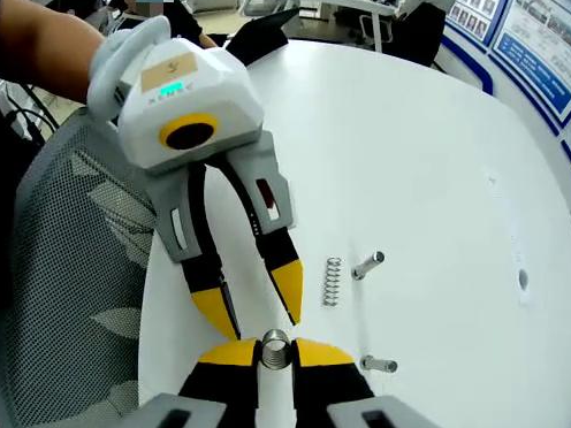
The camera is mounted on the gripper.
The camera sees the loose spring seen at column 332, row 280 at a depth of two hundred fifty-two millimetres.
The camera sees pixel column 190, row 243 at a depth of one hundred forty-two millimetres.
The camera sees pixel column 182, row 352 at a depth of two hundred five millimetres.
